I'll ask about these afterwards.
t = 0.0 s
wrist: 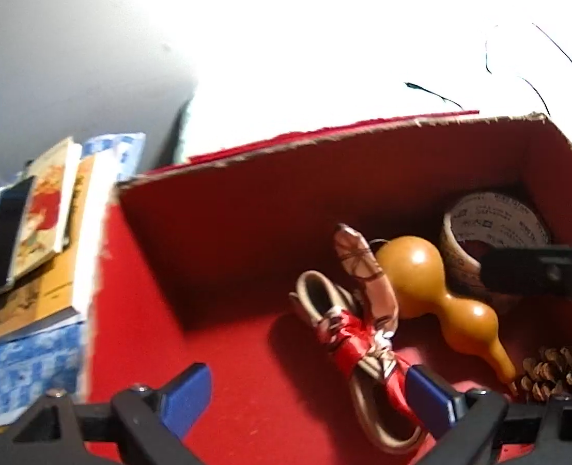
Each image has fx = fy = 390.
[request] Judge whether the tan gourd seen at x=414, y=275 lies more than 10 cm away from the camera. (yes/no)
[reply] Yes
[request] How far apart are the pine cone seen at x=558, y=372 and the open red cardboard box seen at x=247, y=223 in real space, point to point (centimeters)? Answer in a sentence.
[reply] The Euclidean distance from the pine cone seen at x=558, y=372 to the open red cardboard box seen at x=247, y=223 measures 23.7 cm.
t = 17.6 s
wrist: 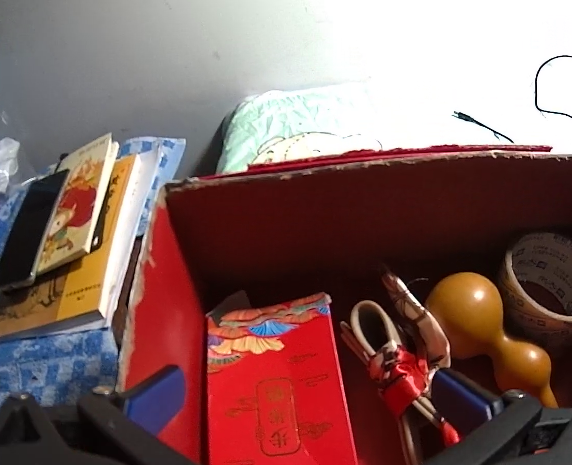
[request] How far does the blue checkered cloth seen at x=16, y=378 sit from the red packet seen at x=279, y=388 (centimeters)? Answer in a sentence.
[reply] The actual distance between the red packet seen at x=279, y=388 and the blue checkered cloth seen at x=16, y=378 is close to 28.9 cm.
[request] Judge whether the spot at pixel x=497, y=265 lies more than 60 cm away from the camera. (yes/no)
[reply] No
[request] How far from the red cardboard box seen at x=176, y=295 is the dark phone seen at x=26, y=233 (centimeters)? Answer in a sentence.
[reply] In the real scene, the dark phone seen at x=26, y=233 and the red cardboard box seen at x=176, y=295 are separated by 29.9 cm, point to point.
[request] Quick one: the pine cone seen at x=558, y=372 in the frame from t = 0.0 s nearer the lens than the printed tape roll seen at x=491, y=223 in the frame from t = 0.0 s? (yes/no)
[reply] Yes
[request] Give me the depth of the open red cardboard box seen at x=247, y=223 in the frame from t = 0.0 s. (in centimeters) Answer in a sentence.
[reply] The open red cardboard box seen at x=247, y=223 in the frame from t = 0.0 s is at a depth of 26.5 cm.
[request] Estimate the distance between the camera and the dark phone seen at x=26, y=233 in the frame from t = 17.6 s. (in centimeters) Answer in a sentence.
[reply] In camera coordinates, the dark phone seen at x=26, y=233 in the frame from t = 17.6 s has a depth of 37.8 cm.
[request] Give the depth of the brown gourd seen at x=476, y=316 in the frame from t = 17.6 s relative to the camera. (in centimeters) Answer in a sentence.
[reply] From where the picture was taken, the brown gourd seen at x=476, y=316 in the frame from t = 17.6 s is about 21.4 cm away.
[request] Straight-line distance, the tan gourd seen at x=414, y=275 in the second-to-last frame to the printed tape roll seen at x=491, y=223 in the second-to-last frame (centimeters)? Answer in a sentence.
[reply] The direct distance between the tan gourd seen at x=414, y=275 in the second-to-last frame and the printed tape roll seen at x=491, y=223 in the second-to-last frame works out to 10.8 cm.
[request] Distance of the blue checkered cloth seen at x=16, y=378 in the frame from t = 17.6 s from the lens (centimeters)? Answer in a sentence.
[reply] Along the camera's viewing axis, the blue checkered cloth seen at x=16, y=378 in the frame from t = 17.6 s is 29.6 cm out.
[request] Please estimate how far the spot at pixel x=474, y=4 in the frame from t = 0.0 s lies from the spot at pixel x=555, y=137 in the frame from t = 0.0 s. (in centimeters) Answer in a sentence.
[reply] Measured in 3D, the distance from the spot at pixel x=474, y=4 in the frame from t = 0.0 s to the spot at pixel x=555, y=137 in the frame from t = 0.0 s is 43.4 cm.
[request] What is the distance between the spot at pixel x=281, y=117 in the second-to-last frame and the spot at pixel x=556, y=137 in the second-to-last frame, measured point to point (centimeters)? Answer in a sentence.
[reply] Measured in 3D, the distance from the spot at pixel x=281, y=117 in the second-to-last frame to the spot at pixel x=556, y=137 in the second-to-last frame is 33.5 cm.
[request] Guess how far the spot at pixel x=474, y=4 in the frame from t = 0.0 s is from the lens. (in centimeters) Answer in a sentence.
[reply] Looking through the camera, the spot at pixel x=474, y=4 in the frame from t = 0.0 s is about 49.1 cm away.
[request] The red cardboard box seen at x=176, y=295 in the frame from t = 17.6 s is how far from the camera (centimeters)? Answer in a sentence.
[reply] The red cardboard box seen at x=176, y=295 in the frame from t = 17.6 s has a depth from the camera of 20.9 cm.
